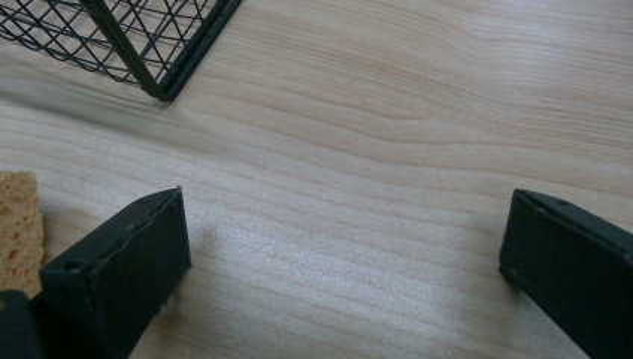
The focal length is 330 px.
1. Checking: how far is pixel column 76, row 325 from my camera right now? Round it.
~0.05 m
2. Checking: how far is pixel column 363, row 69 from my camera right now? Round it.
~0.13 m
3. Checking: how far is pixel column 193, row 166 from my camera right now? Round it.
~0.11 m
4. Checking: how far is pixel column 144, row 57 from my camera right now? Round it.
~0.13 m
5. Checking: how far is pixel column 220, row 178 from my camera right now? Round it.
~0.11 m
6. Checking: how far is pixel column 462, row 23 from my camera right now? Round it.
~0.14 m
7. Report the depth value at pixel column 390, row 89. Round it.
~0.12 m
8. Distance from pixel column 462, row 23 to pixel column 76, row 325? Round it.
~0.16 m
